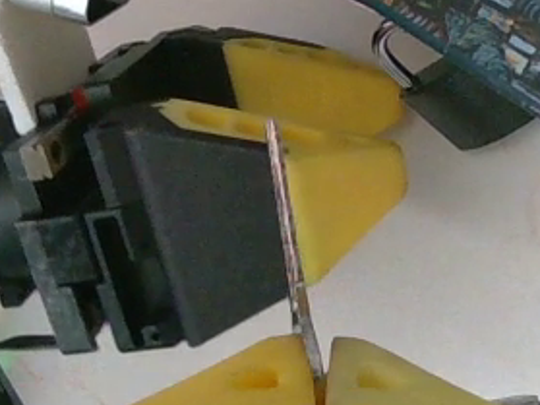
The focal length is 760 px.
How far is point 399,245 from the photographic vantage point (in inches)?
10.27

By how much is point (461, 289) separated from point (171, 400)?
17.5cm

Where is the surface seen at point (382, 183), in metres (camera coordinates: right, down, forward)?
(0.029, -0.005, 0.193)

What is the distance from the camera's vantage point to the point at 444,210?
246 millimetres

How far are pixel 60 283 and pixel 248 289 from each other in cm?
4.9

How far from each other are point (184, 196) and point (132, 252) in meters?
0.023

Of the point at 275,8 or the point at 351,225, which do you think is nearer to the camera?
the point at 351,225

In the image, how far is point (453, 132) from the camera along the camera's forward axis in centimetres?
22.9

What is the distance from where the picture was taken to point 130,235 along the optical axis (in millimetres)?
189

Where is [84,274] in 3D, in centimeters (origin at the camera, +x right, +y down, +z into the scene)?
(-4.7, 1.8, 19.7)

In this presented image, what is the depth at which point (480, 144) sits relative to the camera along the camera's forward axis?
8.98 inches

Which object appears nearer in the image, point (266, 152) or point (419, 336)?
point (266, 152)

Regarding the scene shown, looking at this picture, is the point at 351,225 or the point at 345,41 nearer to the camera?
the point at 351,225

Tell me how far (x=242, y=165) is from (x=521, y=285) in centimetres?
9.7

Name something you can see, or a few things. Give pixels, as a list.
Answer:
- key (287, 227)

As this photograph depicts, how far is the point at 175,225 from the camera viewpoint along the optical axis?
0.601 feet

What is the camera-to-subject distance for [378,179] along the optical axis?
192mm

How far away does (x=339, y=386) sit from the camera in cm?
8.1
